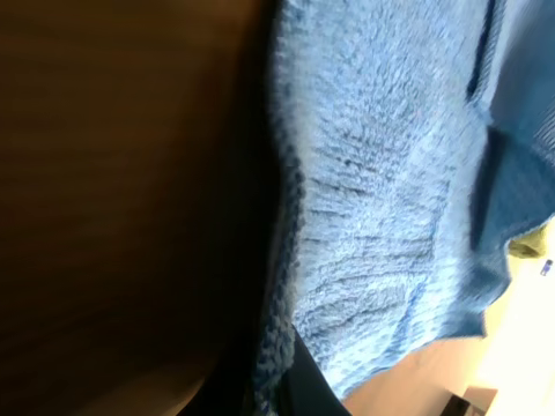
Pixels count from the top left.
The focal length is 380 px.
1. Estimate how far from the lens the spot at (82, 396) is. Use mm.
70
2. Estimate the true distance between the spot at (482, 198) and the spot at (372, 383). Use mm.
127
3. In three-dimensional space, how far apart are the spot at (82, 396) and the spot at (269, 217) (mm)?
56
